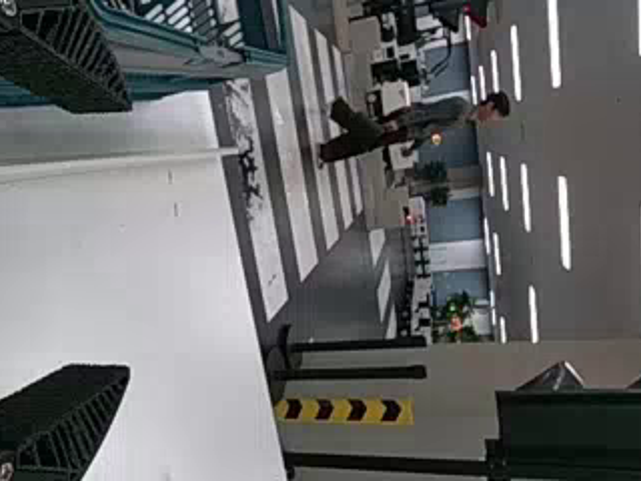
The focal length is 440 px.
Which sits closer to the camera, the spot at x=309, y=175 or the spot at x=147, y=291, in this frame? the spot at x=147, y=291
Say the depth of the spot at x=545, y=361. 8.8 ft
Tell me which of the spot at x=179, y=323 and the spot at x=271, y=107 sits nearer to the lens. the spot at x=179, y=323
